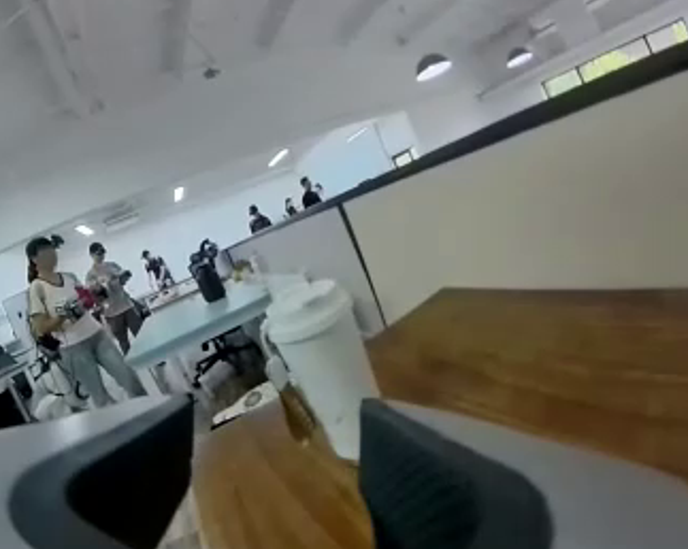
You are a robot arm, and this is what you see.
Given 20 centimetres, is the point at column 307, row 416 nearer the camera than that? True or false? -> False
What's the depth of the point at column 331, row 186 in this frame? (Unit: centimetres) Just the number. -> 534.4
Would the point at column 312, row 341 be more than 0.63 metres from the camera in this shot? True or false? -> False
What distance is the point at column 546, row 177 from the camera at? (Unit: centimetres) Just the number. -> 45.0
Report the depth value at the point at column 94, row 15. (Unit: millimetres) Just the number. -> 1807
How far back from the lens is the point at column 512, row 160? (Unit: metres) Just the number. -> 0.479
